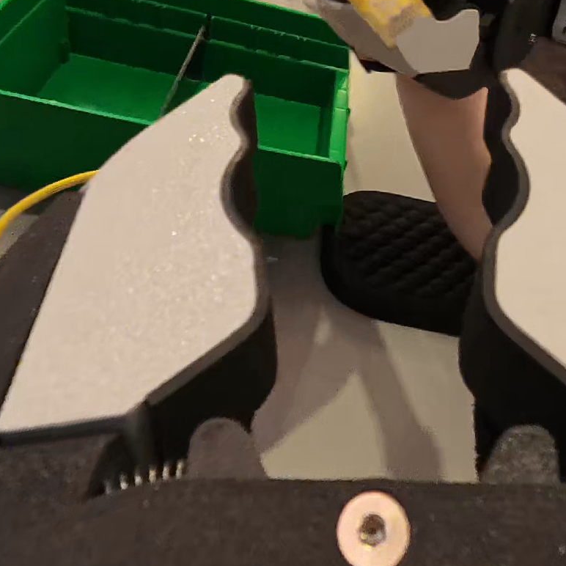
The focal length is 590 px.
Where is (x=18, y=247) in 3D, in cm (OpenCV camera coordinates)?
(-3.5, -0.7, 8.9)

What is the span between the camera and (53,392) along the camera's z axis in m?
0.074

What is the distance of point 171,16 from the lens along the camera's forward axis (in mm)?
552

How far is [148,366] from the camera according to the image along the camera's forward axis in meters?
0.074

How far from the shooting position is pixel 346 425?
42.5 cm

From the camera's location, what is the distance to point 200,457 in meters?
0.066

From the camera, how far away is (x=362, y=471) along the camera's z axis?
41.0 cm

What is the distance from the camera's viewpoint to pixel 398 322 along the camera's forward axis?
1.554 ft

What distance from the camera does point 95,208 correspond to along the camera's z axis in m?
0.093

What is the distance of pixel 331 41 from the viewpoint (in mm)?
557
